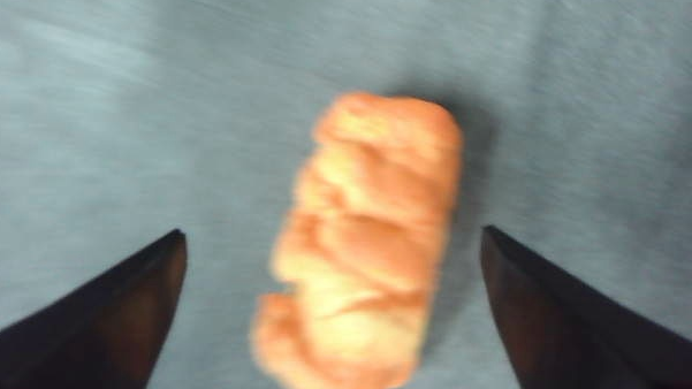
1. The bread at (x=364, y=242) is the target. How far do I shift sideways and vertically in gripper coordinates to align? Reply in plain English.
The gripper should go 0.009 meters right and 0.026 meters down.
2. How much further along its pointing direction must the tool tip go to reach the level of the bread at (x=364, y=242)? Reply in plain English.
About 0.039 meters.
